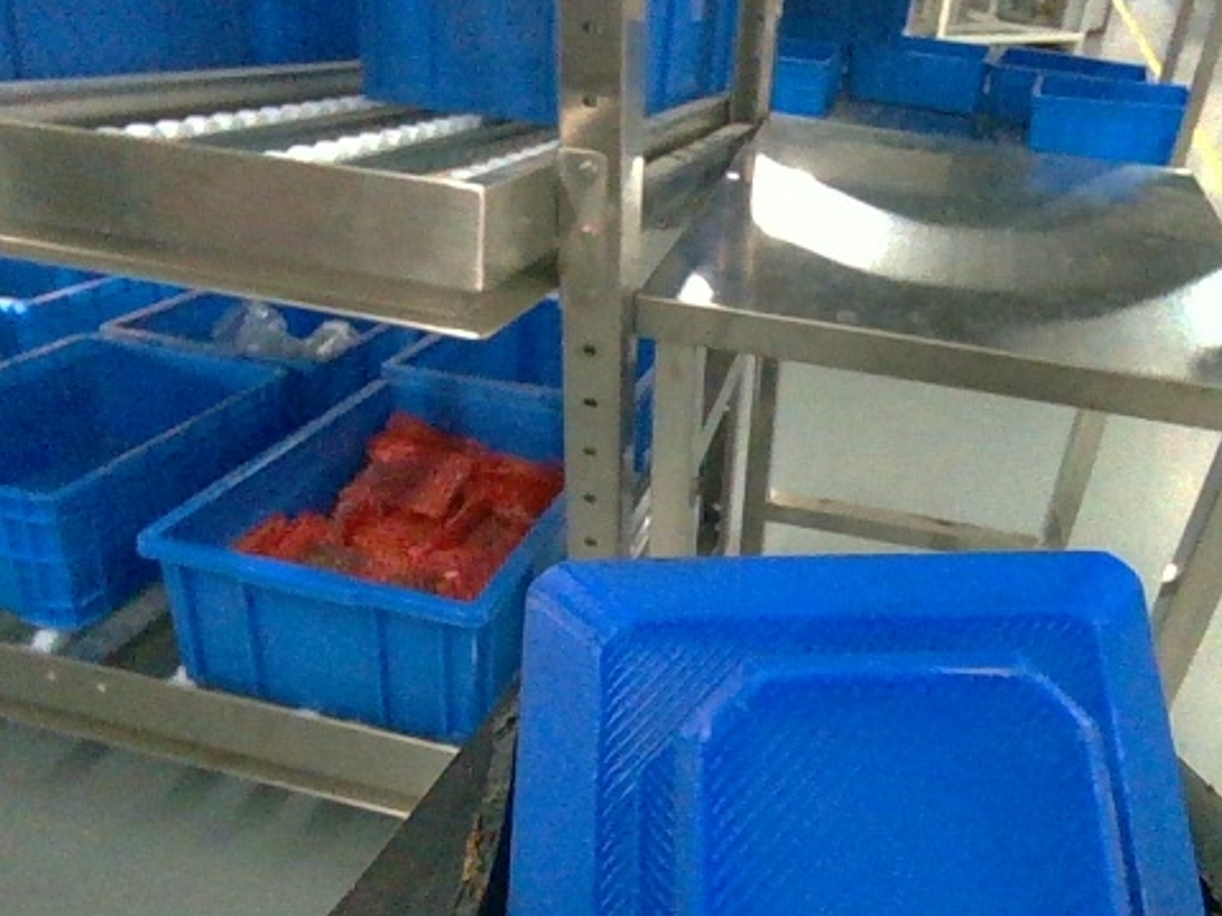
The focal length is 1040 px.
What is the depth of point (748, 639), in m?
0.07
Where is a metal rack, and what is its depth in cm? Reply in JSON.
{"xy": [445, 233], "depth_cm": 66.9}
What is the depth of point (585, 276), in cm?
80.1
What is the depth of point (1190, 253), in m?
1.03
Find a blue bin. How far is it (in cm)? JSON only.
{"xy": [848, 807], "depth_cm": 6.6}
